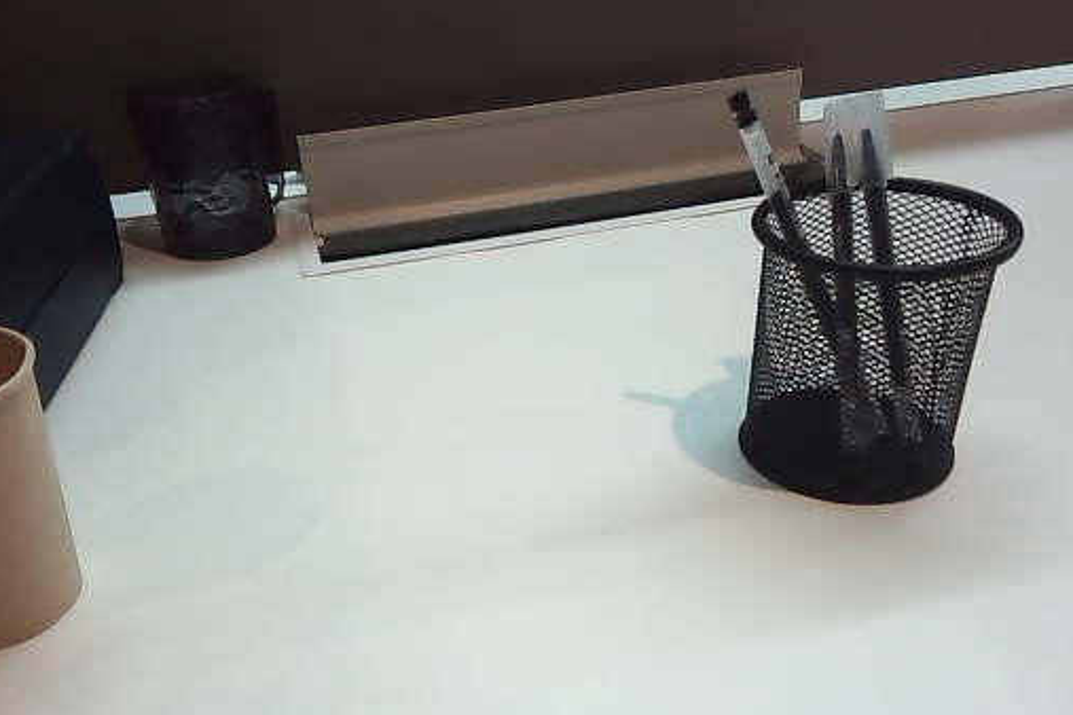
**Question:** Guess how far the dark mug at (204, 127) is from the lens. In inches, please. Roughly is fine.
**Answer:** 23

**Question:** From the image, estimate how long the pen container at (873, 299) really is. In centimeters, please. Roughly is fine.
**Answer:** 12

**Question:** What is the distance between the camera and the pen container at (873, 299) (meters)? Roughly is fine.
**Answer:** 0.32

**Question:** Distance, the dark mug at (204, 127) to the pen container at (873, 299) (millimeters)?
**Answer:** 428

